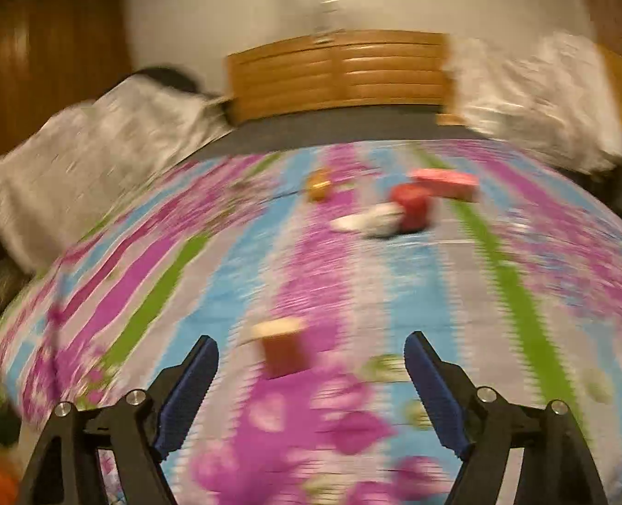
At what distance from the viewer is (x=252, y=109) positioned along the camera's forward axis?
5.706 ft

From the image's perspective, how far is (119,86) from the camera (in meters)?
1.225

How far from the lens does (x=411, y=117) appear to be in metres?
1.222

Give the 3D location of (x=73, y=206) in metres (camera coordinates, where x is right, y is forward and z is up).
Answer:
(-0.983, 0.852, 0.207)

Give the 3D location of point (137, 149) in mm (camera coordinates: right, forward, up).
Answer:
(-916, 1224, 556)

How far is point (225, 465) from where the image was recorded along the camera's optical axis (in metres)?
0.161

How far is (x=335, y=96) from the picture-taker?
5.316ft

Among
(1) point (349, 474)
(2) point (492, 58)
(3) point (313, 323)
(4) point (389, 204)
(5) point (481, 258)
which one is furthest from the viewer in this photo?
(2) point (492, 58)

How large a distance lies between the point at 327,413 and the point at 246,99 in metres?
1.976

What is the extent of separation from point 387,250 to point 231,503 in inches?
13.35

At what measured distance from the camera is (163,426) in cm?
5.8

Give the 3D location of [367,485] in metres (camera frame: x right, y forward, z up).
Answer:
(0.038, 0.140, -0.156)

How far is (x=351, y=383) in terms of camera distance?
21.9 centimetres

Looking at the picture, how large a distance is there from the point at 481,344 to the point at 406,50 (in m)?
1.867

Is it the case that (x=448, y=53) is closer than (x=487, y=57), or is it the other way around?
(x=487, y=57)

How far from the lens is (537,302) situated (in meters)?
0.247

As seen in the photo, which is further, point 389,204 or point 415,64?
point 415,64

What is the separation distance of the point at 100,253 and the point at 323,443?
2.019 feet

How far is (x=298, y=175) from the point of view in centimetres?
69.5

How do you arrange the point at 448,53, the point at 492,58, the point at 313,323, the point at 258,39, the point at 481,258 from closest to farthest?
the point at 313,323 → the point at 481,258 → the point at 492,58 → the point at 448,53 → the point at 258,39

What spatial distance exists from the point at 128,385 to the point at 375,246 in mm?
357

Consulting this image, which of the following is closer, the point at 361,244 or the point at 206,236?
the point at 361,244

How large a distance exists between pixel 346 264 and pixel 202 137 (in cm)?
139.9
